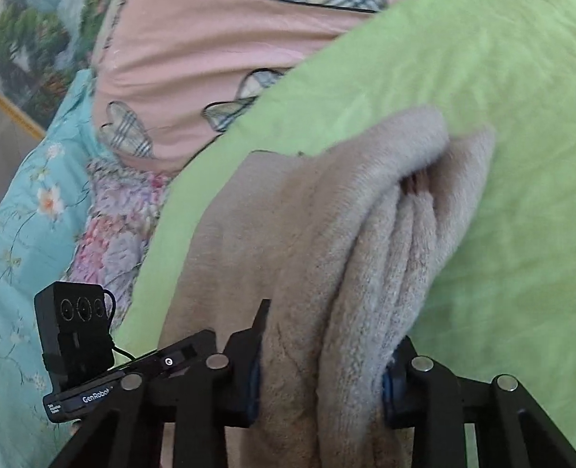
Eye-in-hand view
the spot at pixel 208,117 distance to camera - 21 in.
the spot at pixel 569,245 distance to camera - 3 in.
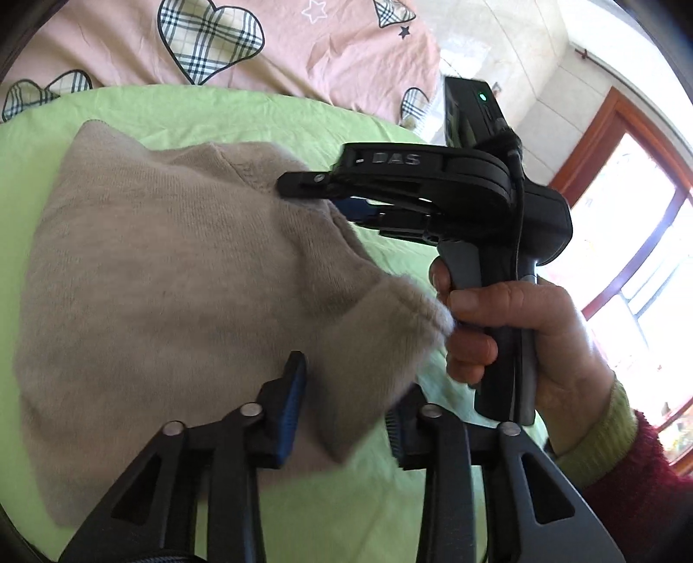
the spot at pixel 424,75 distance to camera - 20 in.
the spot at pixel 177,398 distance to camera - 4 in.
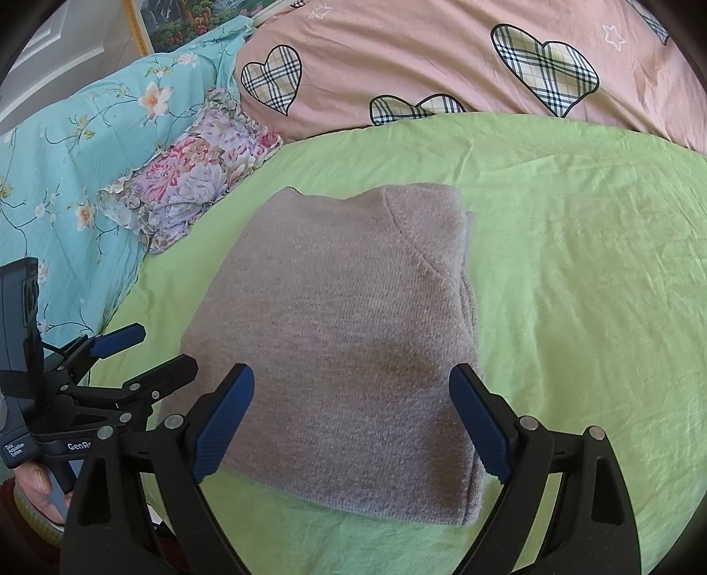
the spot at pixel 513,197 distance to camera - 11 in.
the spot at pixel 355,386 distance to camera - 6 in.
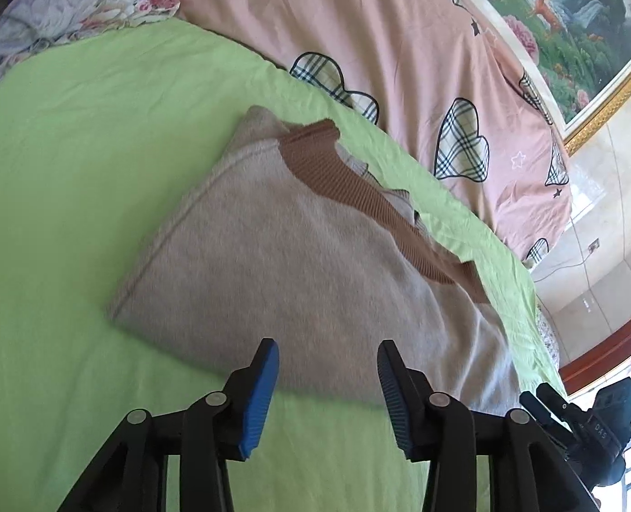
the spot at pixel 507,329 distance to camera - 18 in.
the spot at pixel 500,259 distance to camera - 26 in.
